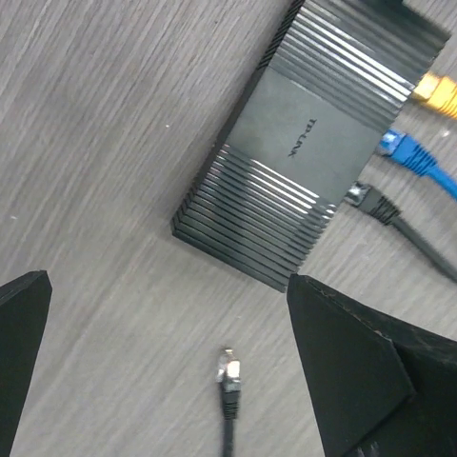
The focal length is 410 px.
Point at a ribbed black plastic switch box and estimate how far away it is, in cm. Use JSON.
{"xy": [352, 49], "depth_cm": 18.0}
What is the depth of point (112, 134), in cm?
21.4
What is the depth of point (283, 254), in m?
0.20
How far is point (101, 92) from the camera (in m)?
0.21
